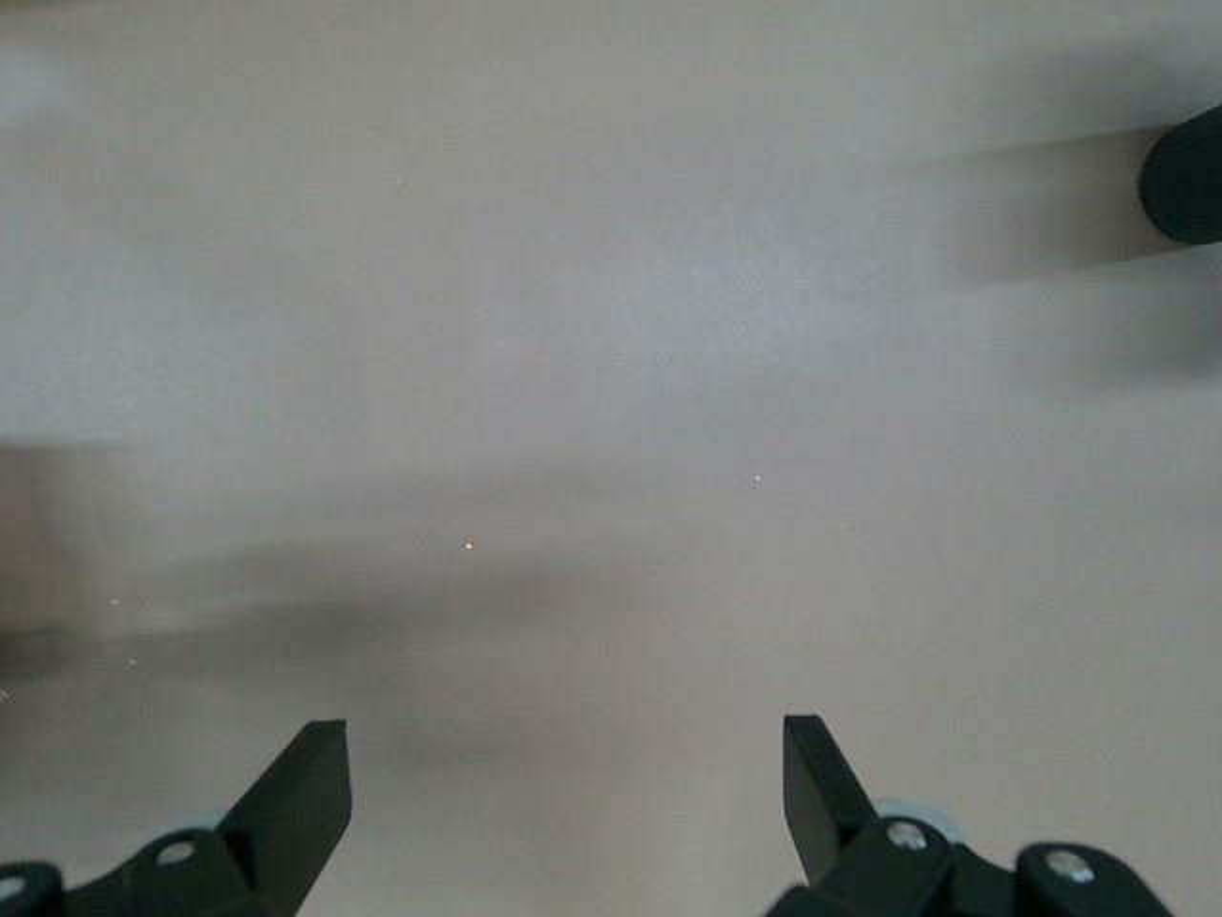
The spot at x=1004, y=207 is 0.0 centimeters above the tabletop.
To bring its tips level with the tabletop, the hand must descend 44.8 centimeters.
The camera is 60.3 centimeters above the tabletop.
